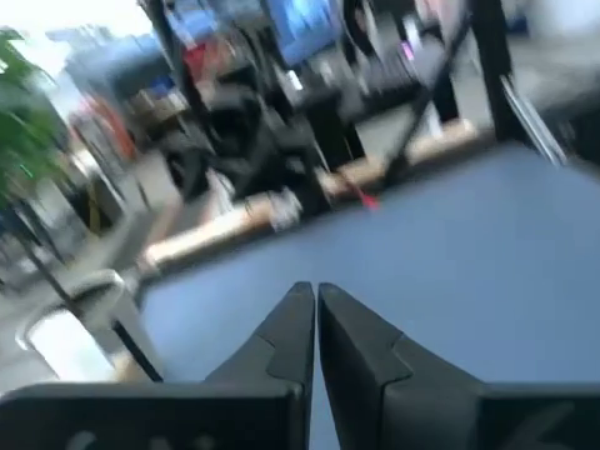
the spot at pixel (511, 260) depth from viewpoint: 47 centimetres.
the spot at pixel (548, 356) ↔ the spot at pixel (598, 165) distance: 55 centimetres.
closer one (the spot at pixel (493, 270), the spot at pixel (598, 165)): The spot at pixel (493, 270).
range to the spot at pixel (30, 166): 37 centimetres.
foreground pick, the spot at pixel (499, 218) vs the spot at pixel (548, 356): The spot at pixel (548, 356).
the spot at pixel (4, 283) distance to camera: 370 centimetres.
